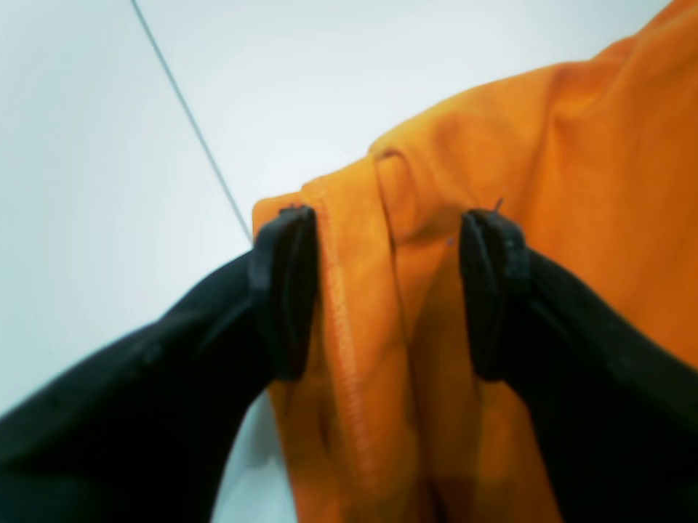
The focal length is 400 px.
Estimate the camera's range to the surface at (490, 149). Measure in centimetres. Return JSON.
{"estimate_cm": 13.7}
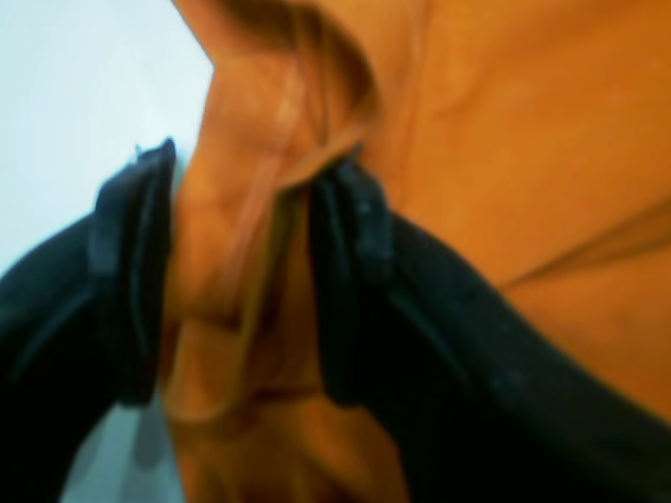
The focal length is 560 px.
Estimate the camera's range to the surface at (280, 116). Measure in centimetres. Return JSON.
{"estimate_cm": 12.3}
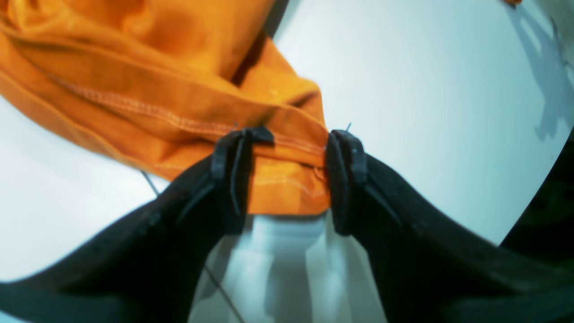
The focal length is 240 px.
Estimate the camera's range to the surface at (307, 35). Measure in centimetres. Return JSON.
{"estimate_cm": 14.6}
